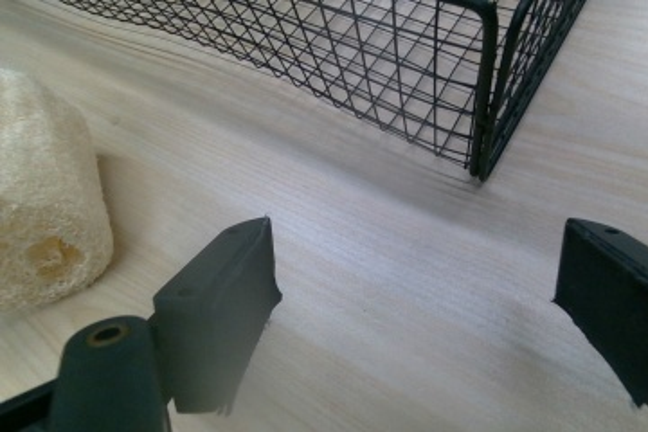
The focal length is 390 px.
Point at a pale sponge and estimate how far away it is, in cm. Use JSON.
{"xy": [56, 242], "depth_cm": 13.7}
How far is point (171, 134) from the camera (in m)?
0.190
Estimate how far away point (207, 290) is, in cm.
6.7
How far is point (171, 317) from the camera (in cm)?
6.4
